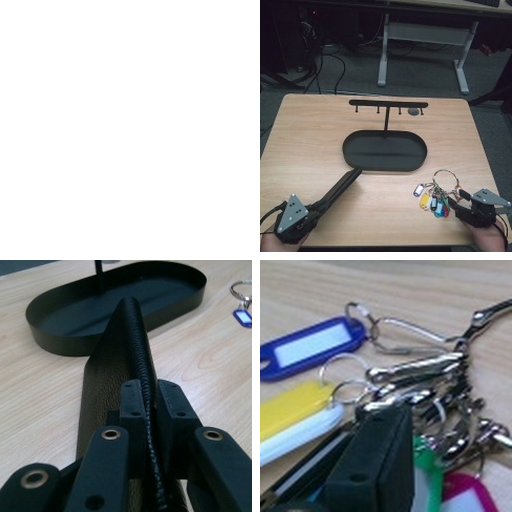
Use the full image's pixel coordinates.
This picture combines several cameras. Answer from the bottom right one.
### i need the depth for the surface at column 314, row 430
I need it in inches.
5.9 in

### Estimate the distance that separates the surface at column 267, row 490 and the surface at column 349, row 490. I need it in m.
0.081 m

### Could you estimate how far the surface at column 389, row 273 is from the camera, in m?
0.218 m

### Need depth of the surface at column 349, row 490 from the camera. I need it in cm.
7.0 cm

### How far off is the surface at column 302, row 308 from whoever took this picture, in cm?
21.0 cm

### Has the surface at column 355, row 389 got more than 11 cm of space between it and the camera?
Yes

